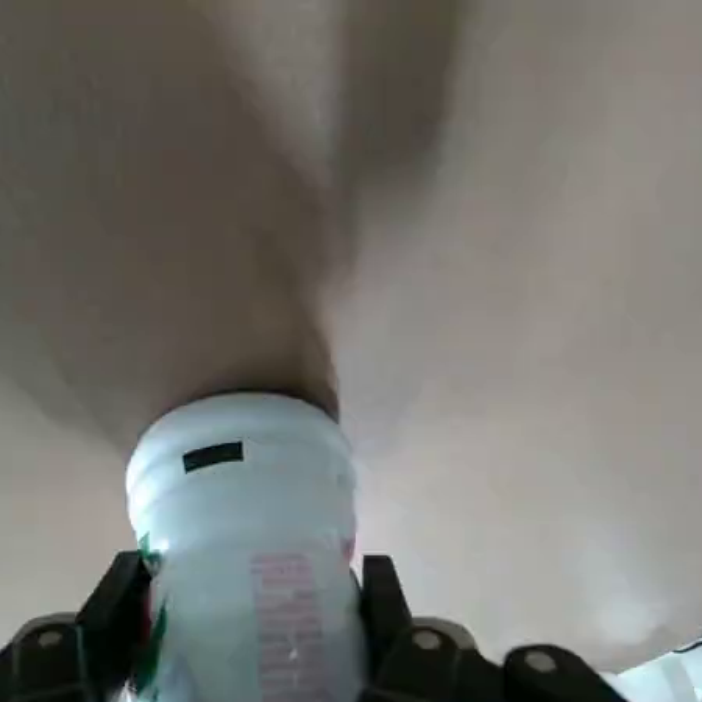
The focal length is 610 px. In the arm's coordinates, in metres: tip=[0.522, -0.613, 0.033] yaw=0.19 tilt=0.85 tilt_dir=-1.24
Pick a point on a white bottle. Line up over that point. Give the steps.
White bottle: pixel (241, 479)
Going straight down, the gripper lands at: (242, 454)
Error right in the picture ≈ 0.000 m
Error up in the picture ≈ 0.031 m (as if seen from straight overhead; perspective puts the point's pixel below the landing spot)
Picture right, in the arm's axes = (cos(yaw), sin(yaw)) = (cos(0.19), sin(0.19)) = (0.982, 0.189)
Picture up, in the arm's axes = (-sin(yaw), cos(yaw)) = (-0.189, 0.982)
Move = error right · picture right + error up · picture up = 0.000 · (0.982, 0.189) + 0.031 · (-0.189, 0.982) = (-0.006, 0.030) m
New position = tip + move = (0.522, -0.613) + (-0.006, 0.030) = (0.516, -0.583) m
Length of the move = √((-0.006)² + 0.030²) = 0.031 m
Lined up already (within 0.02 m)? 0.031 ≥ 0.02, so no
